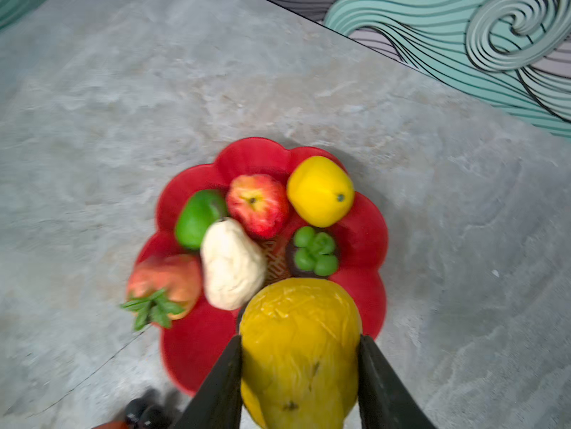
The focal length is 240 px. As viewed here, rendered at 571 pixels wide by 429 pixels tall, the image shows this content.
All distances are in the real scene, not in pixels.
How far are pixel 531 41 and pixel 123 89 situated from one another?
0.588 meters

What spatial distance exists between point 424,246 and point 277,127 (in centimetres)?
25.2

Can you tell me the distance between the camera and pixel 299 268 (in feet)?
0.785

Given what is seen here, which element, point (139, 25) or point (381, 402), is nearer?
point (381, 402)

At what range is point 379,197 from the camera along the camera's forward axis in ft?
1.047

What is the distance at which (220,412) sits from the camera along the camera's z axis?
7.0cm

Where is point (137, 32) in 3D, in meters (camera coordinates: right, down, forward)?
(-0.243, -0.281, 0.410)

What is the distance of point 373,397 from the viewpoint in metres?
0.067

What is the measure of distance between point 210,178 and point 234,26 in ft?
0.981

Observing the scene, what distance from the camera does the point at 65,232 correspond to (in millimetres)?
306

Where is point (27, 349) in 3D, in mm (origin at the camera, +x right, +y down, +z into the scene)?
(-264, 130, 268)

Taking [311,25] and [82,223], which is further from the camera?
[311,25]

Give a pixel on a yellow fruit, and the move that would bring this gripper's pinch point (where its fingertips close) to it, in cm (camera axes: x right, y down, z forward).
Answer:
(298, 308), offset (0.0, -1.7, -0.7)

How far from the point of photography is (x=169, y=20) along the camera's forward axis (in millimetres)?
419

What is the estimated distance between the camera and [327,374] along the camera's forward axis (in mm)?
77

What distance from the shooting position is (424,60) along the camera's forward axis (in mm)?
400

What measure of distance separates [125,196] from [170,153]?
76 millimetres

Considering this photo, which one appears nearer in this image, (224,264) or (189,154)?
(224,264)
